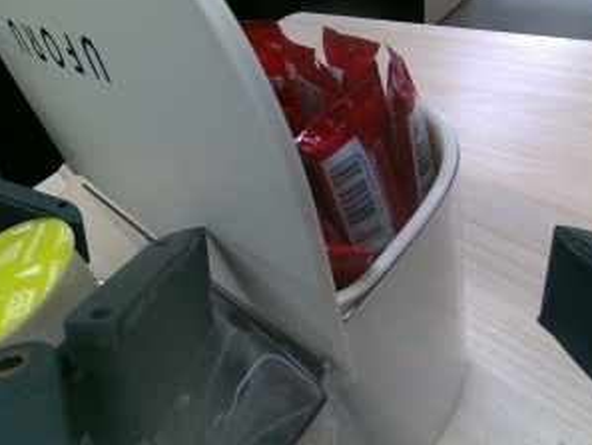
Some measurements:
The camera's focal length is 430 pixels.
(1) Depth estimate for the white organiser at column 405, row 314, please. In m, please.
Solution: Looks like 0.111 m.
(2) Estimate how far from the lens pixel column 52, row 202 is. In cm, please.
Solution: Depth: 17.1 cm.
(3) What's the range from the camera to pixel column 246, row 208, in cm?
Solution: 8.1 cm.
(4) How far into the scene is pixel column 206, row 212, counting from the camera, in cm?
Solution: It's 8.3 cm away.
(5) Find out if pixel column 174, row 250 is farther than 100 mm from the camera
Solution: No
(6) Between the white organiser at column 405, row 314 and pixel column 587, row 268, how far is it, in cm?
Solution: Best guess: 4.6 cm.
